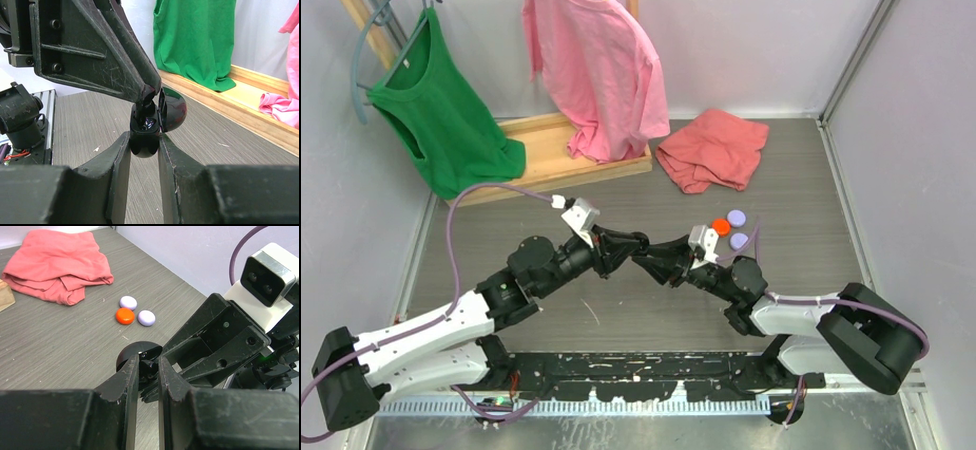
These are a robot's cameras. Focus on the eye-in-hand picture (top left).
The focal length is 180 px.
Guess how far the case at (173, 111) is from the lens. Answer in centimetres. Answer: The depth is 12 centimetres.
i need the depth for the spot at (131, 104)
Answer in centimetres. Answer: 58 centimetres, roughly.
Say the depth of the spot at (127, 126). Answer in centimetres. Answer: 49 centimetres from the camera.
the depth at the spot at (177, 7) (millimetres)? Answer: The depth is 552 millimetres.
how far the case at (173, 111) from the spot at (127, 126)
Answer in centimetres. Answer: Straight line: 38 centimetres.
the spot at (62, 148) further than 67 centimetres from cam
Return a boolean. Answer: False
